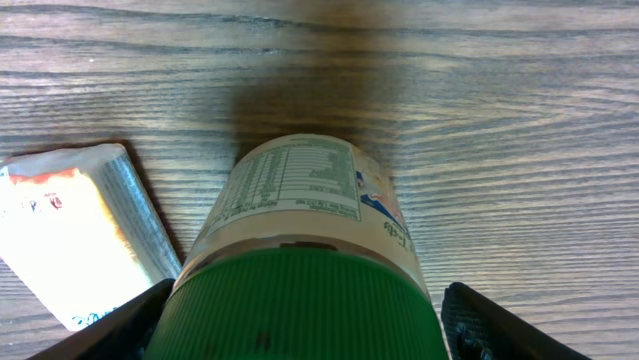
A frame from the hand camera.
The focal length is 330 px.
### Compared with the pale printed label at (x=299, y=190), does the lid at (x=299, y=310) have more room between it and the photo's top edge?
Yes

### If a sensor reports each object's distance from the lens in meters, which reading would be lower, the pale printed label at (x=299, y=190) or the lid at (x=299, y=310)?
The lid

### Which wording, closer to or farther from, turns 'the pale printed label at (x=299, y=190) is ___ the lens than the lid at (x=299, y=310)' into an incorrect statement?
Closer to

